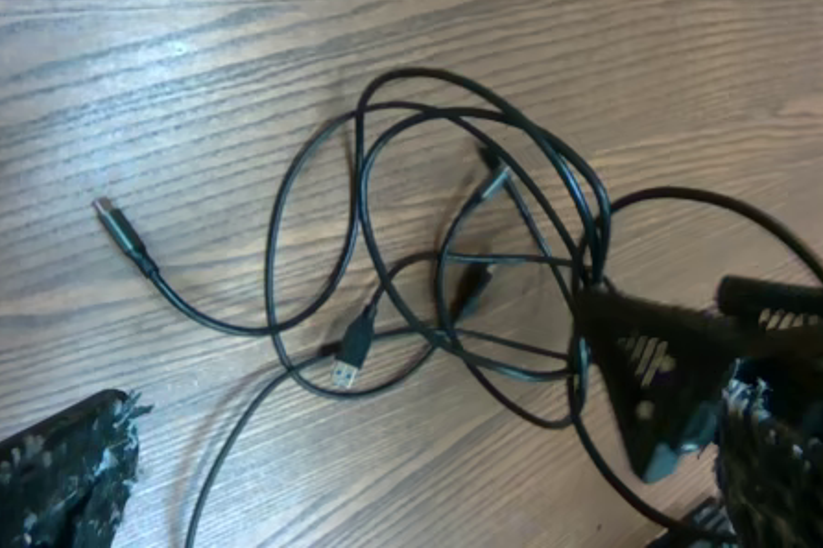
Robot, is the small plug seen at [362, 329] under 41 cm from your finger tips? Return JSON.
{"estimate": true}
